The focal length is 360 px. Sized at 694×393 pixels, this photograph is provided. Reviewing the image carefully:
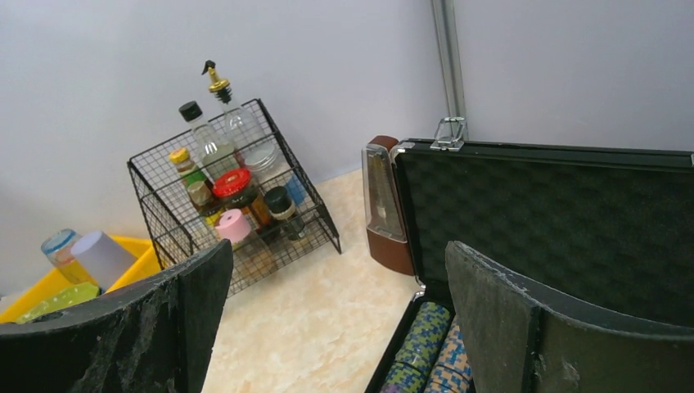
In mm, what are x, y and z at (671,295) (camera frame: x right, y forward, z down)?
(250, 270, 74)

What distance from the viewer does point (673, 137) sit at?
349mm

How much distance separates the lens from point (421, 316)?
42.6cm

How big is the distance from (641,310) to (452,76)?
0.55 metres

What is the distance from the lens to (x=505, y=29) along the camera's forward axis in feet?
1.66

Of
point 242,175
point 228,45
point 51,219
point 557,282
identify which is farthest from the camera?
point 51,219

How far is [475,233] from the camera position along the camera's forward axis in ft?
1.19

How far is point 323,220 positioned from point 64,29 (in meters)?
0.55

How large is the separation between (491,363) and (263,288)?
1.790 feet

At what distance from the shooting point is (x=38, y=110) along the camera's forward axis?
0.65m

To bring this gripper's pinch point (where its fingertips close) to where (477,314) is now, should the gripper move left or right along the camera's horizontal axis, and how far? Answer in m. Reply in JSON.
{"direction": "right", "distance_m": 0.046}

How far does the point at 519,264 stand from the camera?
349 millimetres

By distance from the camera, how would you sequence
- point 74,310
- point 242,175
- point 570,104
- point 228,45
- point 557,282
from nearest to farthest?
point 74,310 < point 557,282 < point 570,104 < point 242,175 < point 228,45

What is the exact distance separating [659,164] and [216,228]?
1.648 ft

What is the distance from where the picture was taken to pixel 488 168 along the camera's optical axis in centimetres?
30.3

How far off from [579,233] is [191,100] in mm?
674

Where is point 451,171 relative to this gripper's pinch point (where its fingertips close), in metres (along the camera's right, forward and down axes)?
(0.101, 0.181, -0.046)

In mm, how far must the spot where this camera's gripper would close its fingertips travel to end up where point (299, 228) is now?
447

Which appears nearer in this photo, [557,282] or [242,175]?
[557,282]

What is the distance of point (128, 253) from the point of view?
70.6 cm

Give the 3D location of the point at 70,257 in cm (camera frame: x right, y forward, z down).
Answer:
(-55.3, 70.0, 11.7)

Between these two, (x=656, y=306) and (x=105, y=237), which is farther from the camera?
(x=105, y=237)

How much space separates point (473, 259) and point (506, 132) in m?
0.56

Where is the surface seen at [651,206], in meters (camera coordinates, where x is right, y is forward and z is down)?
(0.210, 0.242, 0.005)

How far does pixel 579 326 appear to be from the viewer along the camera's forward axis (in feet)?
0.22

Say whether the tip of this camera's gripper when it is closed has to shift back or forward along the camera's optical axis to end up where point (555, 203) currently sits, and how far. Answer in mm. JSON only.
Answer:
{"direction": "forward", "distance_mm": 135}

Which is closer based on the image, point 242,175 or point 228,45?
point 242,175
